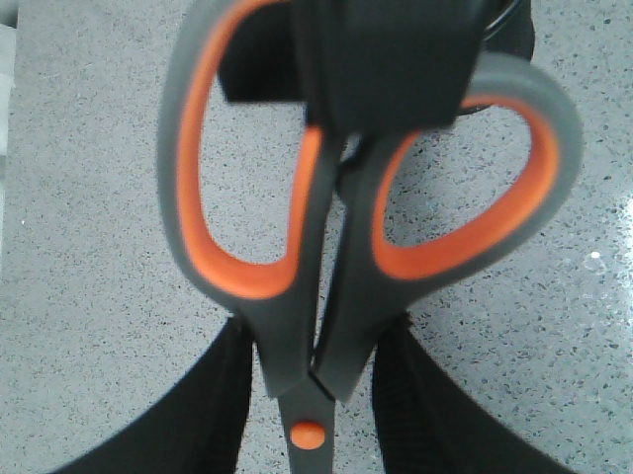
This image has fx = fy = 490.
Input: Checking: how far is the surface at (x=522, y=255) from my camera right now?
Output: 27.3 centimeters
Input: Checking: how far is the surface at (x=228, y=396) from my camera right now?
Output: 8.4 centimeters
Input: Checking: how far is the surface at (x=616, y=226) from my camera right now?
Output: 25.7 centimeters
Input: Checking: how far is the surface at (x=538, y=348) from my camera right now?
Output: 26.5 centimeters
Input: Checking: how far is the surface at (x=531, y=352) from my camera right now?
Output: 26.6 centimeters
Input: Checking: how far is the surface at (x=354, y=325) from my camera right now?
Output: 10.8 centimeters
